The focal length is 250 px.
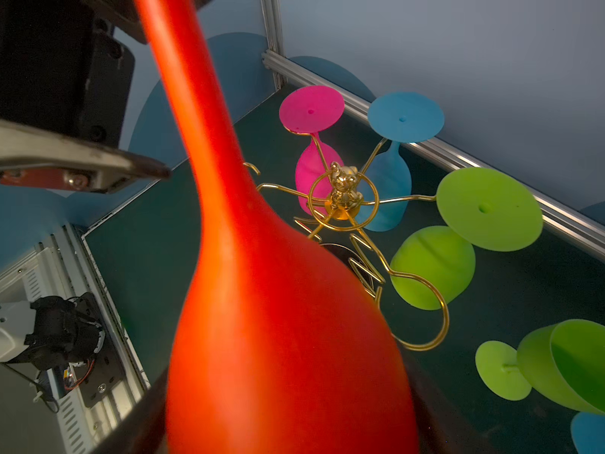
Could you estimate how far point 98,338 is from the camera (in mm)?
474

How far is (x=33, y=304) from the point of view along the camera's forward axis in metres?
0.37

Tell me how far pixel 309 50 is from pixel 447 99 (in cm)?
37.9

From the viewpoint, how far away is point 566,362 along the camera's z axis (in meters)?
0.36

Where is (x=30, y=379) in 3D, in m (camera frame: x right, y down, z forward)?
(-0.522, 0.272, 0.473)

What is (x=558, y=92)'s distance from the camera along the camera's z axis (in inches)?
15.55

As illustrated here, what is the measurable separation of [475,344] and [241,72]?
812 mm

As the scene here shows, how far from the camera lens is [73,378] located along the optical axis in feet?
1.51

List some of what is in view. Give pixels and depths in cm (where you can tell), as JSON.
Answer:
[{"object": "green glass", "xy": [587, 366]}, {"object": "bare stem", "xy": [194, 98], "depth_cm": 5.2}, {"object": "bear-topped post", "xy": [342, 193], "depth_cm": 23.1}]

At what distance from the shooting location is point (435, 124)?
0.862ft

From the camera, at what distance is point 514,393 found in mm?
424

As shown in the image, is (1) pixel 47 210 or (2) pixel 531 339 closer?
(2) pixel 531 339

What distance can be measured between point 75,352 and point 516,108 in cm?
85.5

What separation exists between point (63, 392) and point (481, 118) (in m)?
0.91

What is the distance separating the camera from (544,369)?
1.024 ft

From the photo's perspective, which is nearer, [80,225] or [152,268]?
[152,268]

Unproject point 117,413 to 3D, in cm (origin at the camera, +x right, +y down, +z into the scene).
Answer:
(-32.2, 29.9, 44.0)

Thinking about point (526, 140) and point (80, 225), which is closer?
point (526, 140)
